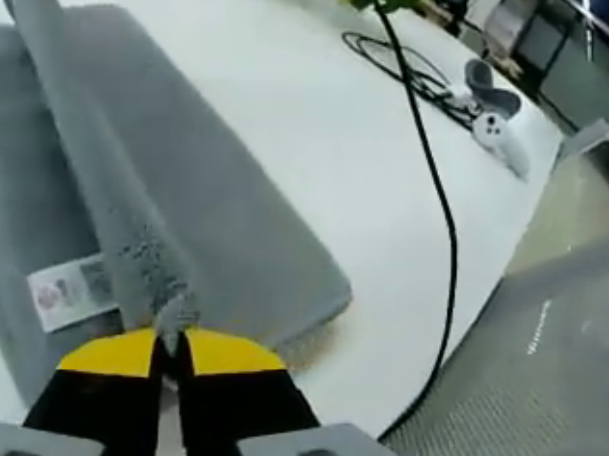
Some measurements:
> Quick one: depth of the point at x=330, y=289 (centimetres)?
25.3 centimetres
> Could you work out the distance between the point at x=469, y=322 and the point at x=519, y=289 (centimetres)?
9.5 centimetres
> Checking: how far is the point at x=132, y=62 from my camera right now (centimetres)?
30.8 centimetres
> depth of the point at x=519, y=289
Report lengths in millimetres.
372 millimetres
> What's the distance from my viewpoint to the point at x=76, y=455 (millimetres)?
56 millimetres
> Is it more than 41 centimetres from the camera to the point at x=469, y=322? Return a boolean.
False
